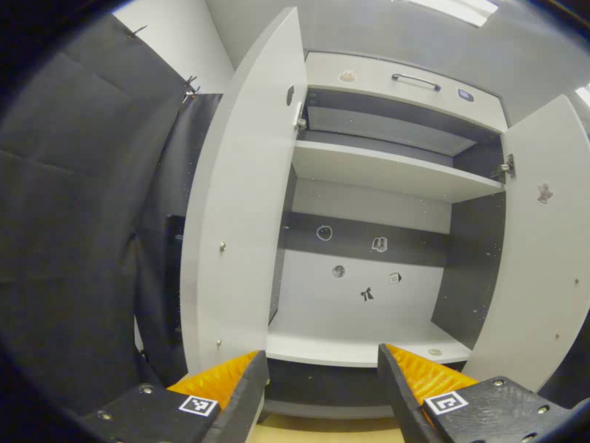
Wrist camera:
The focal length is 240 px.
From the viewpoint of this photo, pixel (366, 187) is 66.5 centimetres away.
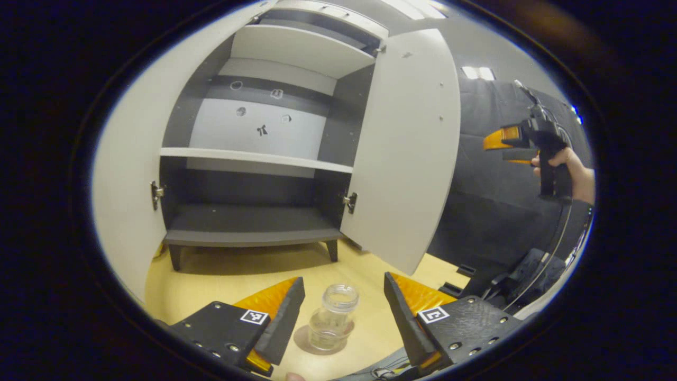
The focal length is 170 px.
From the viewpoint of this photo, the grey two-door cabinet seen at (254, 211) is 49.4 centimetres away.
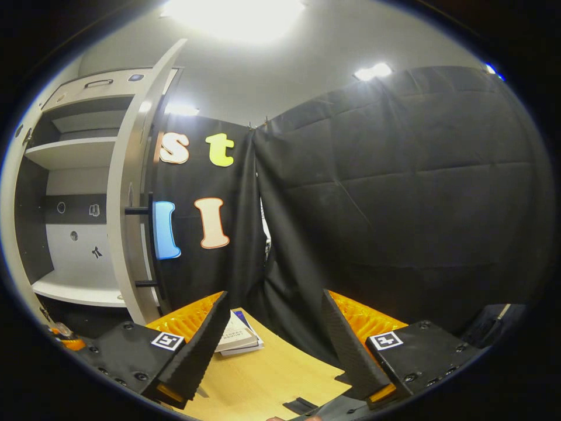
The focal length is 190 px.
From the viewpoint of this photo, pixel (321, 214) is 81.5 centimetres away.
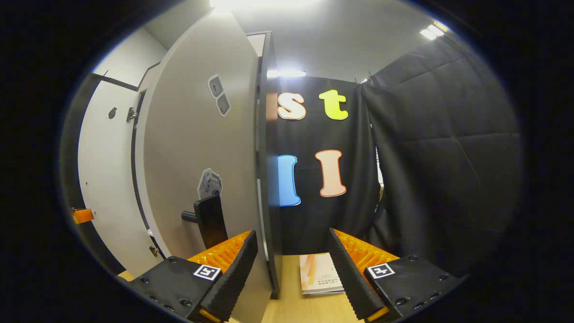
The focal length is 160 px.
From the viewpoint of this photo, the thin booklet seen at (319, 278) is 43.0 centimetres away.
